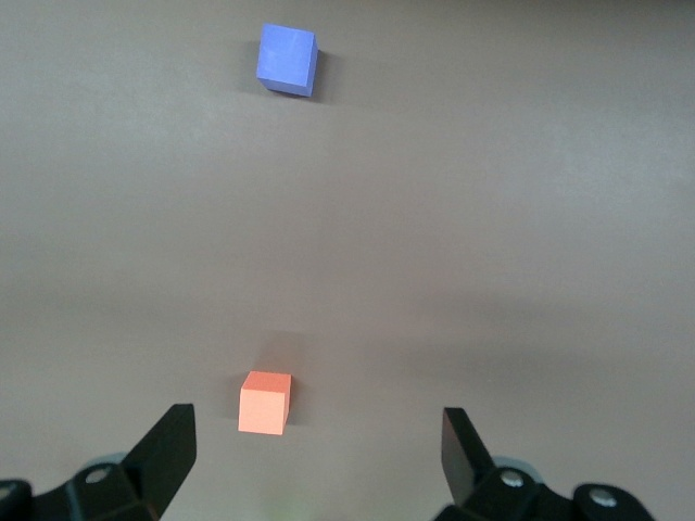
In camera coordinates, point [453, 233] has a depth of 583 millimeters.
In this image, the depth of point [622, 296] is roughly 601 millimeters.
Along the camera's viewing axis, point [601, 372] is 622 millimeters out.
